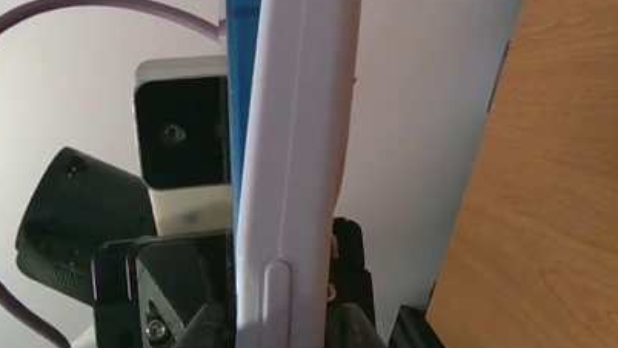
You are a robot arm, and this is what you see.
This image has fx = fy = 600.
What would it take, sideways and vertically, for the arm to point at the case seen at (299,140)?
0.002 m right, 0.037 m up

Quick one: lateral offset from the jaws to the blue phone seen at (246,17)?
0.006 m left

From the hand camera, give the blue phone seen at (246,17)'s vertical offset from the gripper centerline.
0.046 m up

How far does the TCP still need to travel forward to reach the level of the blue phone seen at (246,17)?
0.014 m

